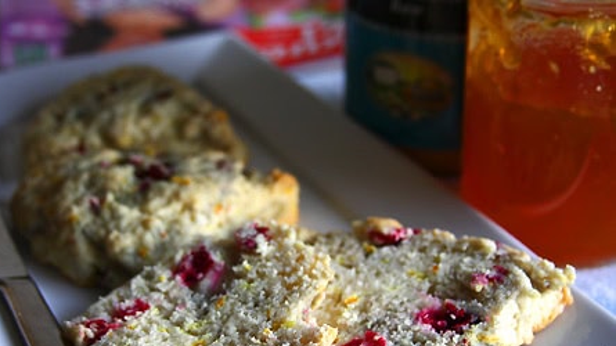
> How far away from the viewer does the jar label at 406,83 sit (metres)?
Roughly 0.463 metres from the viewpoint.
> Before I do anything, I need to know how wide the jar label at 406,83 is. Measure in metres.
0.054 metres, roughly.
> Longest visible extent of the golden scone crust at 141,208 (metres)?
I'd say 0.077 metres.
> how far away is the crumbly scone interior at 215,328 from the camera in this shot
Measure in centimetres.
Around 36.0 centimetres.
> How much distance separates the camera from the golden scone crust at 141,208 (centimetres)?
40.8 centimetres or so.
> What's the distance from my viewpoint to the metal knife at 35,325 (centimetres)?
It's roughly 37.4 centimetres from the lens.
